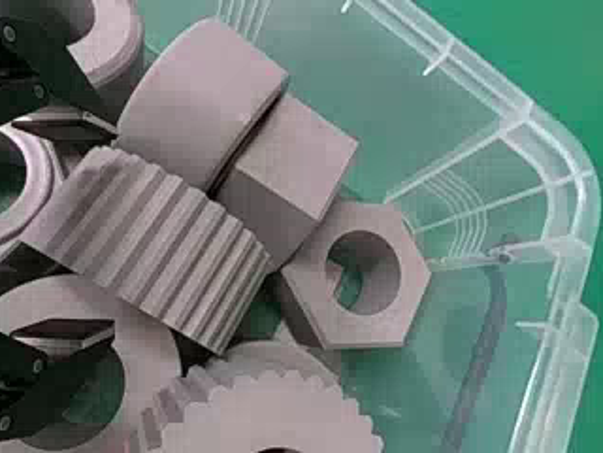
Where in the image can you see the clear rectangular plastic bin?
(583,202)

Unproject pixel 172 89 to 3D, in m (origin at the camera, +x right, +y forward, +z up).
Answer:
(-0.056, 0.174, 0.059)

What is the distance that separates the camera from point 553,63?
43.8cm

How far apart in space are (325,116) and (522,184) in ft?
0.387

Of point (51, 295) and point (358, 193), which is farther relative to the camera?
point (358, 193)

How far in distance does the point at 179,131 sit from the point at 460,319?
6.63 inches

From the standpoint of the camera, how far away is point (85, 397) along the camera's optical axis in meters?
0.223

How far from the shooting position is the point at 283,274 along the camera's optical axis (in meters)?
0.221

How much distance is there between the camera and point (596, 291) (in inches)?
14.97

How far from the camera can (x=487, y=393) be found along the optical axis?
17.3 centimetres

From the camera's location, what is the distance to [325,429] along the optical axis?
158 mm

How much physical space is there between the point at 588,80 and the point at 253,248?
18.13 inches

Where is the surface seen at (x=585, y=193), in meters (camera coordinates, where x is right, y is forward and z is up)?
(0.131, 0.190, 0.015)

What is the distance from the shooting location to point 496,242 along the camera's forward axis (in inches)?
8.80

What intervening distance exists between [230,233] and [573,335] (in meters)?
0.151

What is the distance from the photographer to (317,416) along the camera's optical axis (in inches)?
6.22

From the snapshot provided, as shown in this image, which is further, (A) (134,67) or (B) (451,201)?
(B) (451,201)

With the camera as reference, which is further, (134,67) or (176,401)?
(134,67)
